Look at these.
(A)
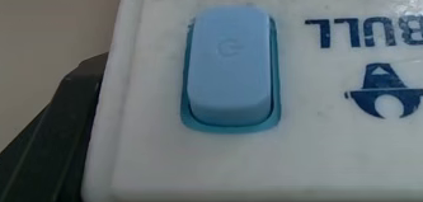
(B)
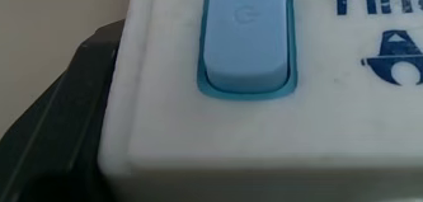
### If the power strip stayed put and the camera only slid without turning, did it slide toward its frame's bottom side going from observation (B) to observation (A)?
no

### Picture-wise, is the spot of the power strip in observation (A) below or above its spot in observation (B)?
below

